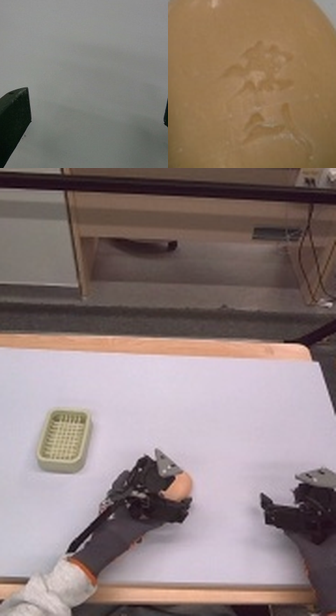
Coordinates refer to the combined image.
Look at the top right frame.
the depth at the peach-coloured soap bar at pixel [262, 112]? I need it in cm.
~7.5 cm
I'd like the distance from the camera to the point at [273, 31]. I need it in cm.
~8.3 cm
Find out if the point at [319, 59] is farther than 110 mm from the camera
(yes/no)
no
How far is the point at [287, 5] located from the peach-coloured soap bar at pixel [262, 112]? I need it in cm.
~3.1 cm
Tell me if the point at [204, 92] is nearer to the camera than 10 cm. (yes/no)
yes
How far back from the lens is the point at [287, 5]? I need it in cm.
~8.9 cm
